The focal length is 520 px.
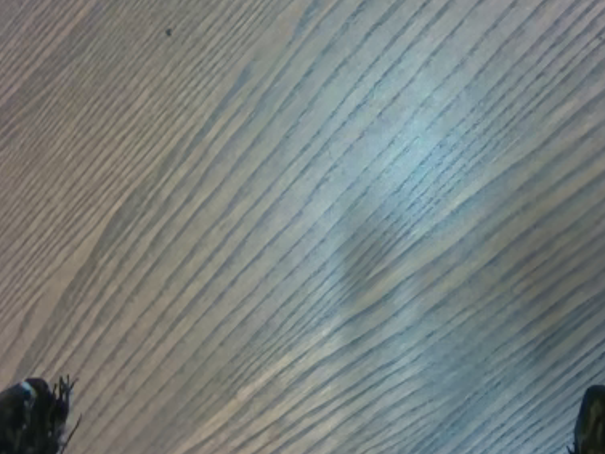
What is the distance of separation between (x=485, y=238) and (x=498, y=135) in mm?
47

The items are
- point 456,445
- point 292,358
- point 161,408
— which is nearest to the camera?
point 456,445

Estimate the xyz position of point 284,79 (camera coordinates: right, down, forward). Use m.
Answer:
(-0.008, -0.074, 0.260)

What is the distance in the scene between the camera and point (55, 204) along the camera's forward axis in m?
0.310

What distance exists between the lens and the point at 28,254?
318 mm

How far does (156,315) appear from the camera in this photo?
0.959 ft

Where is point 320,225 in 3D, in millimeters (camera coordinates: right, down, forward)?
(9, -1, 259)

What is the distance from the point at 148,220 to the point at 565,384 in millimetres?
224

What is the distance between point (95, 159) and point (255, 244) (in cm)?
10.8

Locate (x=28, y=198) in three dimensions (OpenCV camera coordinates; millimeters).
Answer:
(-163, -17, 316)

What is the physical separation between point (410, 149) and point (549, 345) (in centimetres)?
10.9

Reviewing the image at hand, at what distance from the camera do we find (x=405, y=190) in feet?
0.802

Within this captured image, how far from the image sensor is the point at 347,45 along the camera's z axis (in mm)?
249

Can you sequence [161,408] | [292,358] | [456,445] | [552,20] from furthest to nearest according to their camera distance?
[161,408], [292,358], [456,445], [552,20]

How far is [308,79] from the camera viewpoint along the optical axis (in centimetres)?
25.7

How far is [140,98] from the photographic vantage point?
0.943ft

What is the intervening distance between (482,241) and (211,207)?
0.138 m

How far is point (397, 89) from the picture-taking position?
9.56 inches

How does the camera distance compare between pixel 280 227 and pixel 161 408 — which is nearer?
pixel 280 227

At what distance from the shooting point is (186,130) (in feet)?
0.917

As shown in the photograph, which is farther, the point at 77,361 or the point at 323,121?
the point at 77,361

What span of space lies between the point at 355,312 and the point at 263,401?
70mm

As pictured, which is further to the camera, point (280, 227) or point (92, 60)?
point (92, 60)
